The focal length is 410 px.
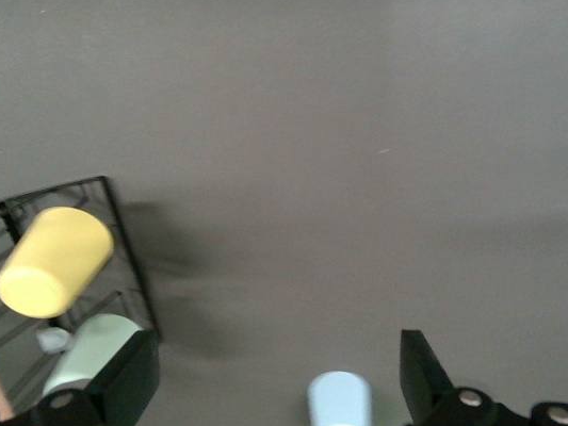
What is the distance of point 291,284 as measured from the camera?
1.698ft

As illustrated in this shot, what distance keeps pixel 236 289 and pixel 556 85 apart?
43.4 cm

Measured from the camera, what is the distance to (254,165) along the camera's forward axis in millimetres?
471

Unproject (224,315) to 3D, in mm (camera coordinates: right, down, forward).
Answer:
(-76, 132, 536)

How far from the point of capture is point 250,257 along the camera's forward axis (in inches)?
20.01

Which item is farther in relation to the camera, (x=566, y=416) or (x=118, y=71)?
(x=118, y=71)

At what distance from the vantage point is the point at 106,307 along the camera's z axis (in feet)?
1.769

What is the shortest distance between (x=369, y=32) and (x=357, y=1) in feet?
0.107

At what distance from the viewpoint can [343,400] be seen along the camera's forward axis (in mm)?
518

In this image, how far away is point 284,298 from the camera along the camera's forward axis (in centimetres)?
52.5

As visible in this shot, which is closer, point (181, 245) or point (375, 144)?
point (375, 144)

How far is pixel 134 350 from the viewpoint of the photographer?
136 millimetres

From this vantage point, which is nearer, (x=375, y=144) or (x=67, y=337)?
(x=67, y=337)

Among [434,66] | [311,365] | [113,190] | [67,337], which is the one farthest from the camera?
[311,365]

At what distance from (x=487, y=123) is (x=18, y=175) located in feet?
1.773

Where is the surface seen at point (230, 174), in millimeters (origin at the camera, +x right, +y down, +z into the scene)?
(-61, -45, 476)

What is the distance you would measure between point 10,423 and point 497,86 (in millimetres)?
478

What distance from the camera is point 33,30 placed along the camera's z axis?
43.6 centimetres

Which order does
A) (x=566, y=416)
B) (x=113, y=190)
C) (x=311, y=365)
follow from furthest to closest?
(x=311, y=365) > (x=113, y=190) > (x=566, y=416)

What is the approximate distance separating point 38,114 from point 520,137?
1.769 ft

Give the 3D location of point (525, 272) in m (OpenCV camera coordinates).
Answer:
(0.298, 0.073, 0.497)

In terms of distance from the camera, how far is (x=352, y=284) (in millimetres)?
513

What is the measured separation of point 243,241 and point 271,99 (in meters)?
0.171
